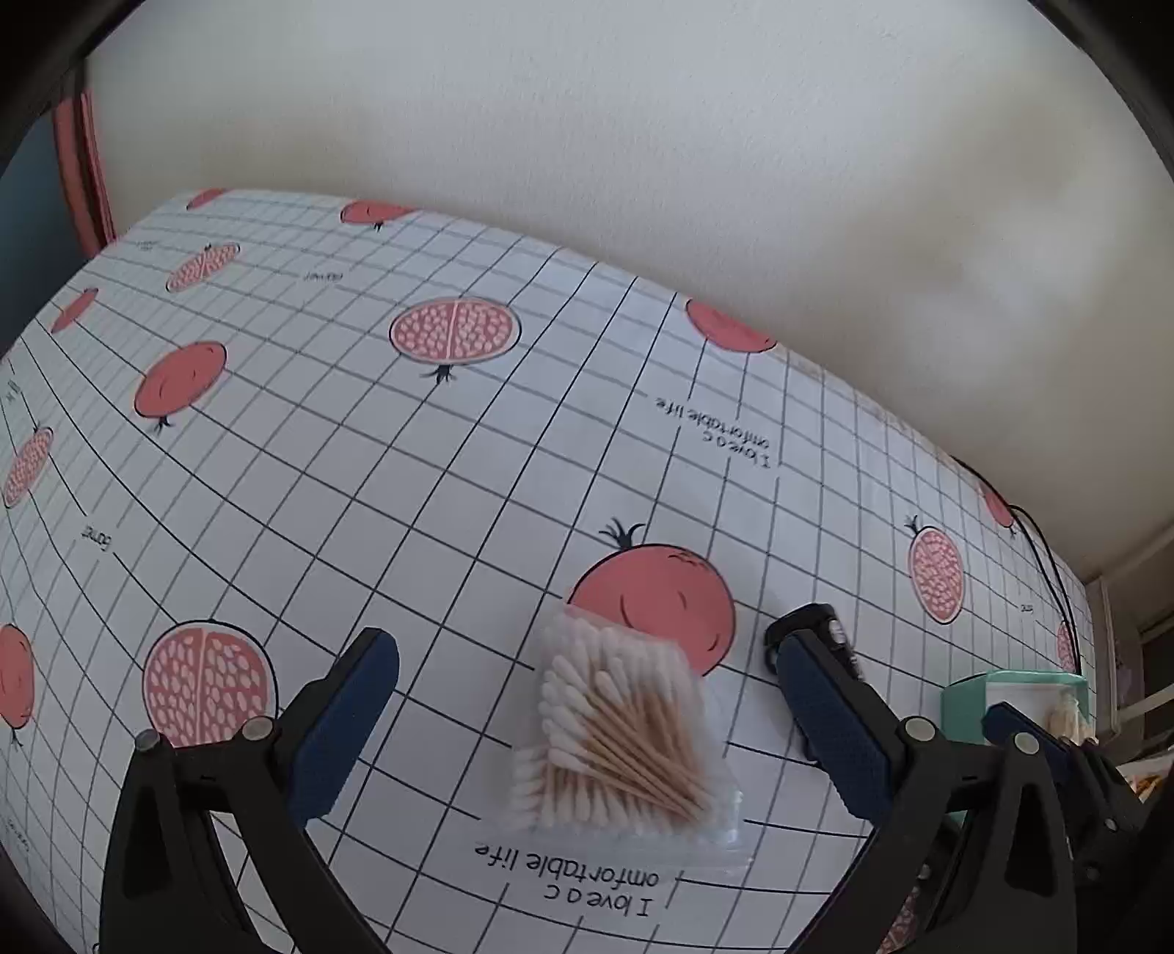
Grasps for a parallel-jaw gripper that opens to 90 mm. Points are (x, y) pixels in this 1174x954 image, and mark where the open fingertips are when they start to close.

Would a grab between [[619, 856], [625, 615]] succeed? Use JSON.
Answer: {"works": true}

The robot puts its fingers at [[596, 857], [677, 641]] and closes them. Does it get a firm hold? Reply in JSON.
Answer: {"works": true}

